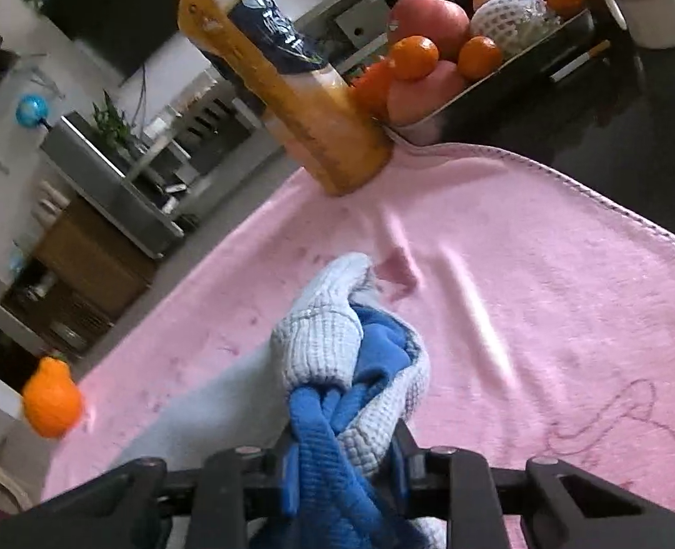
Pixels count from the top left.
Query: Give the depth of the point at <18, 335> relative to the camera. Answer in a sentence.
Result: The camera sees the point at <18, 335> at a depth of 3272 mm.
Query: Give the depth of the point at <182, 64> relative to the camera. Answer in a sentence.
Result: The camera sees the point at <182, 64> at a depth of 2107 mm.
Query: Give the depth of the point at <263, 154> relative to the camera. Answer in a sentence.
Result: The camera sees the point at <263, 154> at a depth of 2336 mm.
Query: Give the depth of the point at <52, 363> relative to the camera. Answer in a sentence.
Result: The camera sees the point at <52, 363> at a depth of 594 mm.
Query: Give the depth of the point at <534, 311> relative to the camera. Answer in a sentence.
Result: The camera sees the point at <534, 311> at a depth of 221 mm.
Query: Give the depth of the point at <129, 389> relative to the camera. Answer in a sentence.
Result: The camera sees the point at <129, 389> at a depth of 508 mm.
